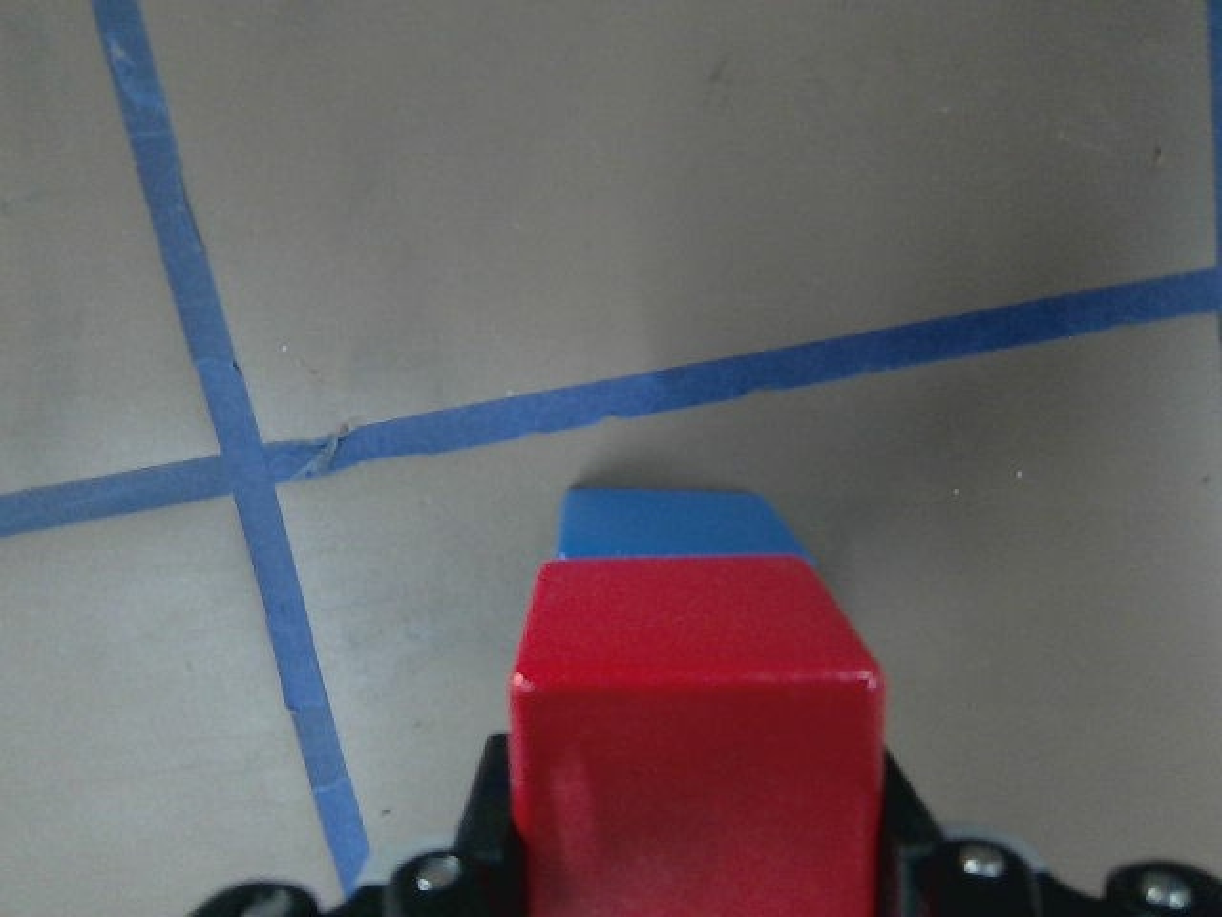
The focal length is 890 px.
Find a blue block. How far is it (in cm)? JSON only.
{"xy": [604, 524], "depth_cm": 18.9}
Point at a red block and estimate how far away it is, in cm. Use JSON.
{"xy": [697, 698], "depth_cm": 12.4}
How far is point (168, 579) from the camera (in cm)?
21.7
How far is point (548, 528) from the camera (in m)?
0.216
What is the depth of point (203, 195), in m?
0.198
